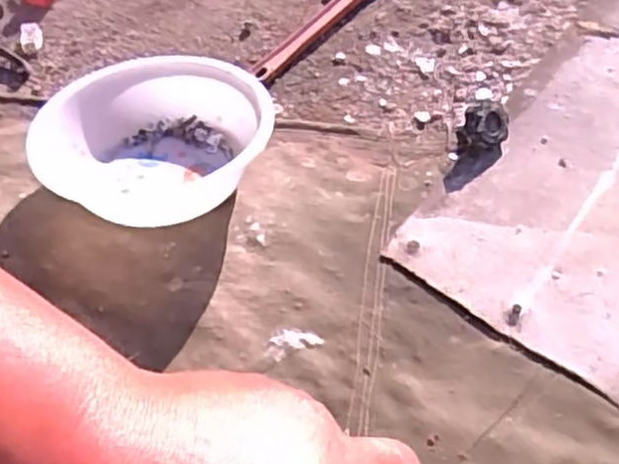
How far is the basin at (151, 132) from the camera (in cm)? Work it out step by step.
Endpoints: (25, 141), (269, 141)
Actual size: about 27.3 cm
Size in the image = 269 - 25 = 244 px
Focal length: about 710 px
Distance = focal length * actual size / size in the image = 710 * 27.3 / 244 = 79.4 cm
